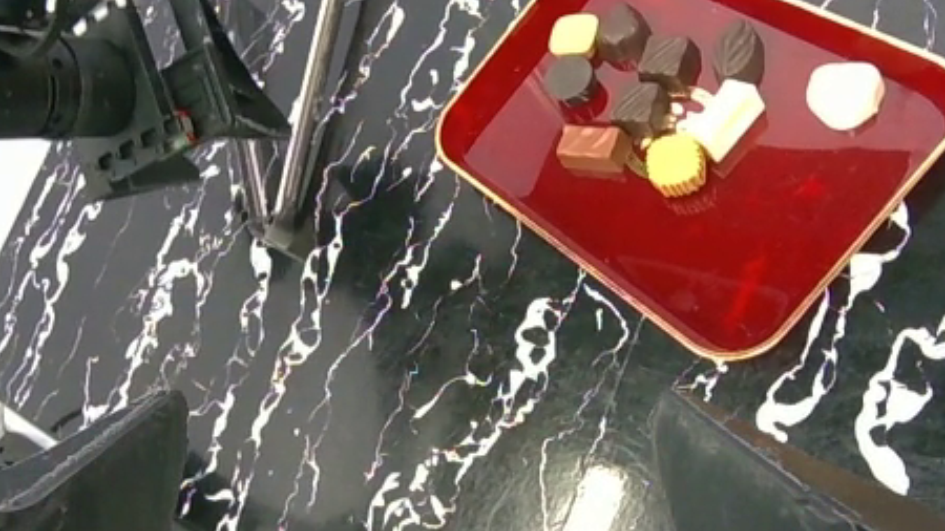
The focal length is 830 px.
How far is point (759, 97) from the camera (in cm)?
40.4
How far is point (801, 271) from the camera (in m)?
0.378
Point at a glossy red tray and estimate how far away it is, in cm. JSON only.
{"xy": [723, 265], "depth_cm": 39.8}
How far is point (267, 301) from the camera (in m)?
0.549
